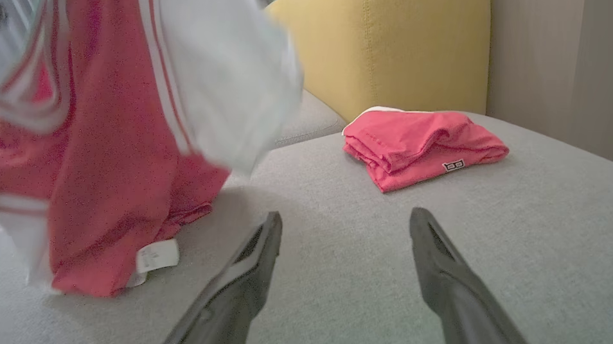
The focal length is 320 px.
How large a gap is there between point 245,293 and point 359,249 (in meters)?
0.195

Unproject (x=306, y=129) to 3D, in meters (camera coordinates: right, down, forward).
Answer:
(0.002, -0.096, 0.729)

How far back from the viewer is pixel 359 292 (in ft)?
0.741

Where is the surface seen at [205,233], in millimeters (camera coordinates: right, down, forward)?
(-100, 63, 328)

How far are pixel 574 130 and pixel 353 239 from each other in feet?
1.915

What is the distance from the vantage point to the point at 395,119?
37.9cm

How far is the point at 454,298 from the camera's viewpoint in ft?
0.233

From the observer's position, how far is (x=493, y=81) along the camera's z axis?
2.308 feet

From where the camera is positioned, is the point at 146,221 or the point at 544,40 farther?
the point at 544,40

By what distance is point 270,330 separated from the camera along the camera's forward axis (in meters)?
0.216

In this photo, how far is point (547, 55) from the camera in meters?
0.567

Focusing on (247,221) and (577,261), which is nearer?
(577,261)

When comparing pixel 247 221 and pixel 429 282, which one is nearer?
pixel 429 282

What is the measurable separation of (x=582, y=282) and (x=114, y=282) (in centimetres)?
34.6

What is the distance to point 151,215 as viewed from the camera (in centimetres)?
27.9

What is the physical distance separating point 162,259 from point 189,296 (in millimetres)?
47

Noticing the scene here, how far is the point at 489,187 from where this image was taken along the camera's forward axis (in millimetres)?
299
